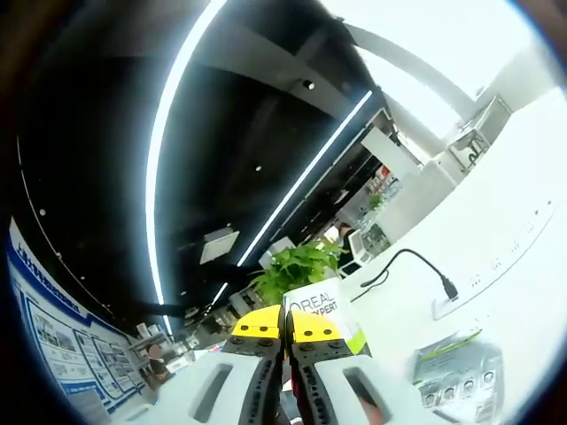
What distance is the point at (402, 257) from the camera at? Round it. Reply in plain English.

The scene depth at the point at (402, 257) is 0.5 m.

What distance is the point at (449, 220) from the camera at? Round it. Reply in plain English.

The scene depth at the point at (449, 220) is 0.4 m.

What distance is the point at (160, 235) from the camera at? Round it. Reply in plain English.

The scene depth at the point at (160, 235) is 2.6 m.

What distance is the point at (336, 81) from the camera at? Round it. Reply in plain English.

The scene depth at the point at (336, 81) is 2.4 m.

